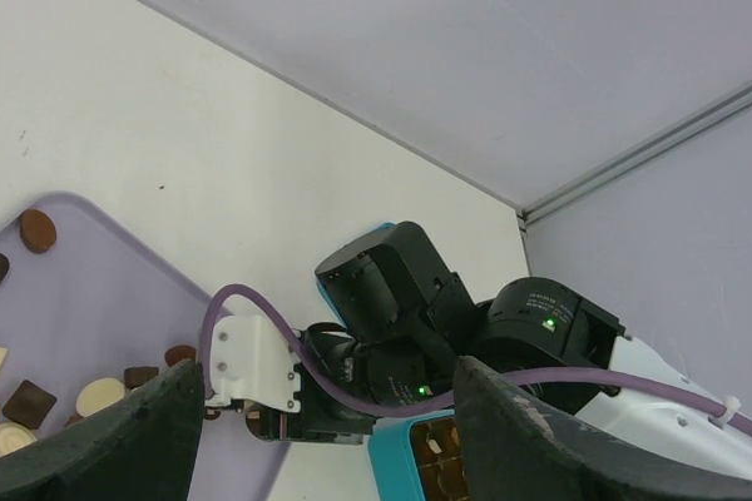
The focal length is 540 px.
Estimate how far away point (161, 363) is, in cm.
46.8
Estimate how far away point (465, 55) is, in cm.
73.5
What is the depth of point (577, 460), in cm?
7.9
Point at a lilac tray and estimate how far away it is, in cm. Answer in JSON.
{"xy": [92, 307], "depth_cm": 44.7}
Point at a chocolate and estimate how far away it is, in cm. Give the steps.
Pixel: (28, 406)
Opposite edges: (17, 422), (40, 388)
Apparent span = sqrt((40 - 17)^2 + (422 - 388)^2) = 41 px
True span: about 2.7 cm
Depth = focal length * true span / apparent span = 540 * 2.7 / 41 = 35.6 cm
